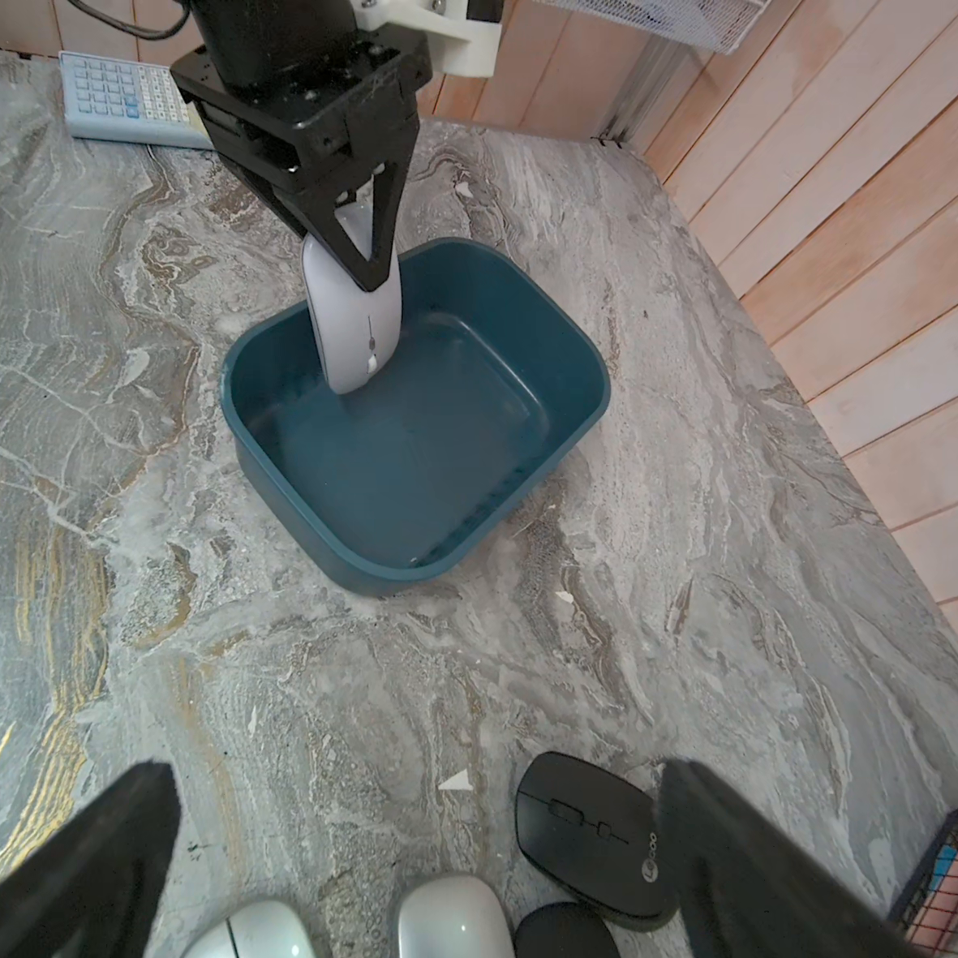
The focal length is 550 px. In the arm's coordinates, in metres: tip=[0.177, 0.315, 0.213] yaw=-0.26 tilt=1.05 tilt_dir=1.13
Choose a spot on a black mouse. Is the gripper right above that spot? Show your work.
Black mouse: at (586, 819)
Spot straight below the gripper: (293, 825)
Gap right in the picture ≈ 0.144 m
Gap up in the picture ≈ 0.005 m
Picture right, in the arm's axes = (cos(yaw), sin(yaw)) = (cos(-0.26), sin(-0.26)) = (0.966, -0.257)
Picture up, in the arm's axes = (-sin(yaw), cos(yaw)) = (0.257, 0.966)
Move = gap right × picture right + gap up × picture up = 0.144 × (0.966, -0.257) + 0.005 × (0.257, 0.966) = (0.140, -0.032) m
Goal = tip + move = (0.177, 0.315) + (0.140, -0.032) = (0.317, 0.283) m
Length of the move = √(0.140² + (-0.032)²) = 0.144 m
Lined up (within 0.02 m)? 0.144 ≥ 0.02, so no
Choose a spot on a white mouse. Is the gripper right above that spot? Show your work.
White mouse: at (456, 938)
Spot straight below the gripper: (293, 825)
Gap right in the picture ≈ 0.077 m
Gap up in the picture ≈ -0.040 m
Picture right, in the arm's axes = (cos(yaw), sin(yaw)) = (cos(-0.26), sin(-0.26)) = (0.966, -0.257)
Picture up, in the arm's axes = (-sin(yaw), cos(yaw)) = (0.257, 0.966)
Move = gap right × picture right + gap up × picture up = 0.077 × (0.966, -0.257) + (-0.040) × (0.257, 0.966) = (0.064, -0.058) m
Goal = tip + move = (0.177, 0.315) + (0.064, -0.058) = (0.241, 0.257) m
Length of the move = √(0.064² + (-0.058)²) = 0.086 m
Lined up (within 0.02 m)? 0.086 ≥ 0.02, so no
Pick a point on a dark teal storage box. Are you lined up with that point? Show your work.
Dark teal storage box: at (397, 468)
Spot straight below the gripper: (293, 825)
Gap right in the picture ≈ 0.040 m
Gap up in the picture ≈ 0.192 m
Picture right, in the arm's axes = (cos(yaw), sin(yaw)) = (cos(-0.26), sin(-0.26)) = (0.966, -0.257)
Picture up, in the arm's axes = (-sin(yaw), cos(yaw)) = (0.257, 0.966)
Move = gap right × picture right + gap up × picture up = 0.040 × (0.966, -0.257) + 0.192 × (0.257, 0.966) = (0.088, 0.175) m
Goal = tip + move = (0.177, 0.315) + (0.088, 0.175) = (0.265, 0.490) m
Length of the move = √(0.088² + 0.175²) = 0.196 m
Lined up (within 0.02 m)? 0.196 ≥ 0.02, so no
